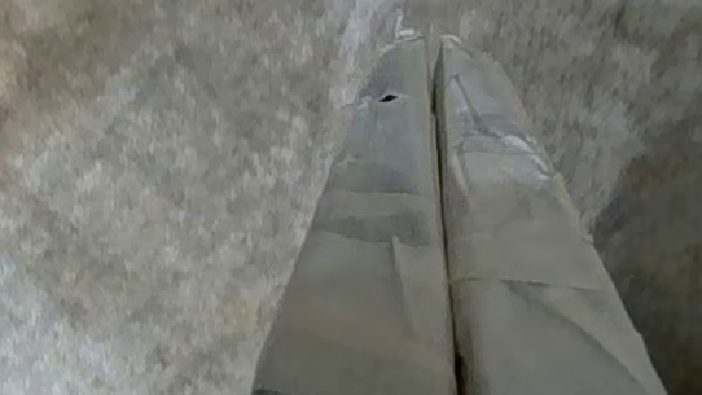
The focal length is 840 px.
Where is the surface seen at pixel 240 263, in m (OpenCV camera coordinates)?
(-0.073, 0.042, 0.558)

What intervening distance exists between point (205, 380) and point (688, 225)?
0.33 metres

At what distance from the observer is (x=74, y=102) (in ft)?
1.76

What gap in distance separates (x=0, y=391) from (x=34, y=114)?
19.1 centimetres

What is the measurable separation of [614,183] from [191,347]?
29.7 cm

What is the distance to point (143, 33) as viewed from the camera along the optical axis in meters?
0.53

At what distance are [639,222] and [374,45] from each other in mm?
204

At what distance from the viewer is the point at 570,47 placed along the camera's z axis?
522 mm

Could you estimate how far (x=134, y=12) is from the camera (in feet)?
1.72

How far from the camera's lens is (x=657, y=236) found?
546mm

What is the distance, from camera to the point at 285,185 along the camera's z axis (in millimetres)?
546

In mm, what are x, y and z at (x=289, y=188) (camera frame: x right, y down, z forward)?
(-40, -7, 546)

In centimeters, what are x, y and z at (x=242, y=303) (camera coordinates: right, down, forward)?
(-7.2, 6.9, 56.3)

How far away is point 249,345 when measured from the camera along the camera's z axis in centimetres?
56.8

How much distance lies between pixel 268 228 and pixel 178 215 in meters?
0.06

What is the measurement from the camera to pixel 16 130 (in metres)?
0.54

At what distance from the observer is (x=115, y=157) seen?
0.54 metres

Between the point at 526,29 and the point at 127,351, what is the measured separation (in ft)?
1.10
